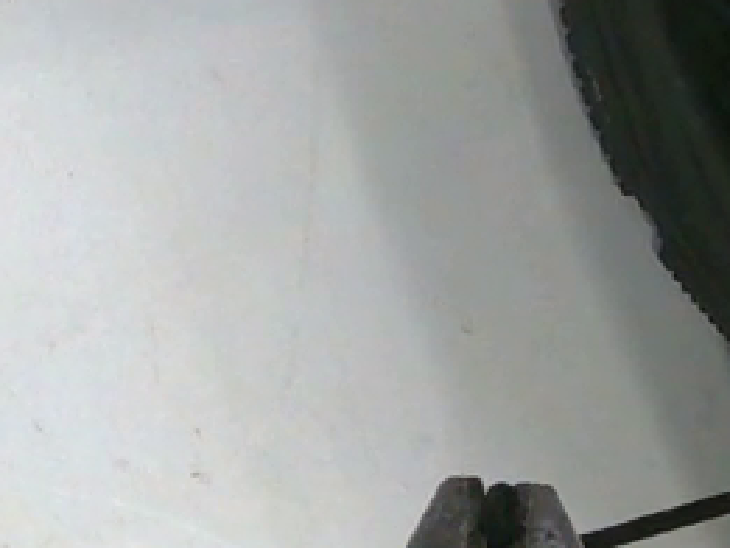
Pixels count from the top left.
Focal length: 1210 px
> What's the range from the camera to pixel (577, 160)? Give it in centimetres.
Close to 24.3 cm.
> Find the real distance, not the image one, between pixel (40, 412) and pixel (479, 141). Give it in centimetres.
They're about 9.5 cm apart.
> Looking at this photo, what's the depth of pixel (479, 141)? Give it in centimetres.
That's 23.6 cm.
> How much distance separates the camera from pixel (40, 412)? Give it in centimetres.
Estimated at 21.0 cm.
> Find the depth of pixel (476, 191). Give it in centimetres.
23.6 cm from the camera.
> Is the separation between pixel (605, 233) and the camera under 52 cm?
Yes
